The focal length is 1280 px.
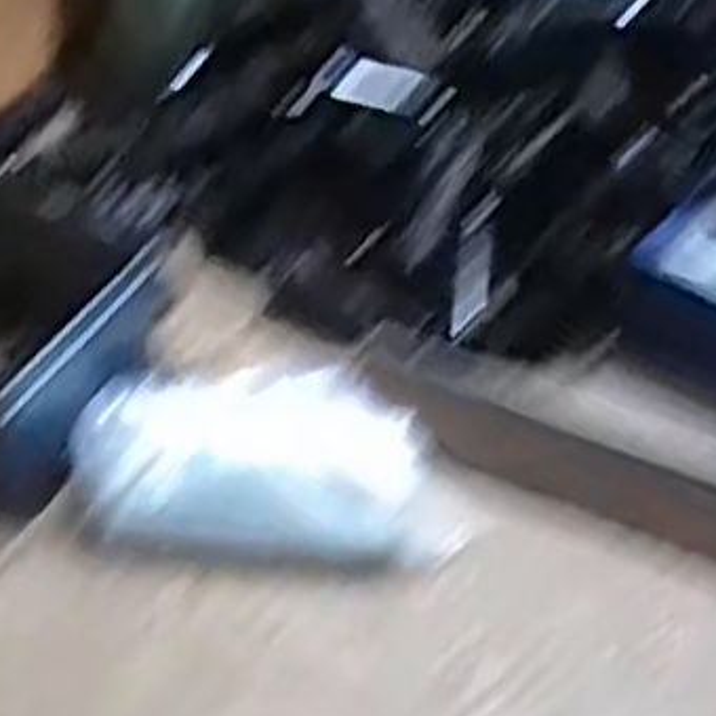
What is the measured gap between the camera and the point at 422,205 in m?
0.518

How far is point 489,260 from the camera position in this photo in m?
0.506

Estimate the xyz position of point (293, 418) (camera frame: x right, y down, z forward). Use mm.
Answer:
(-22, 20, 429)

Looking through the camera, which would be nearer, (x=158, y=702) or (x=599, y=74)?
(x=158, y=702)

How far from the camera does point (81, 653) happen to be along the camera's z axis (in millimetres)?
392

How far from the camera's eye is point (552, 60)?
528mm

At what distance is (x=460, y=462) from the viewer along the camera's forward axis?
45.4 centimetres

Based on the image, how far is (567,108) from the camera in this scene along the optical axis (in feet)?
1.710

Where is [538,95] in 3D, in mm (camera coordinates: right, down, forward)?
(71, -104, 526)

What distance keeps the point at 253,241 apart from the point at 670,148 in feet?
0.548

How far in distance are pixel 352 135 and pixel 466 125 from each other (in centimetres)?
4.6

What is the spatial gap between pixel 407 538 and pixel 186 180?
0.653 ft

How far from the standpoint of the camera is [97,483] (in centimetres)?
41.7

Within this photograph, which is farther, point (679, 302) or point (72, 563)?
point (679, 302)

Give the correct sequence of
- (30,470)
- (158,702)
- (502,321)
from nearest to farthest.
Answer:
(158,702) < (30,470) < (502,321)

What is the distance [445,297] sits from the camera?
1.644ft

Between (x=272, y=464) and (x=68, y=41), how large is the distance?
275mm

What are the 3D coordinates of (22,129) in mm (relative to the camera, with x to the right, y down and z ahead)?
(-149, -101, 569)

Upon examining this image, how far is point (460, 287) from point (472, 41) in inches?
4.27

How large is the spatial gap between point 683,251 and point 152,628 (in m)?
0.251

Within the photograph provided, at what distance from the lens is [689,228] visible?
507mm

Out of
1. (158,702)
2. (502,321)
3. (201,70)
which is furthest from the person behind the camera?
(201,70)
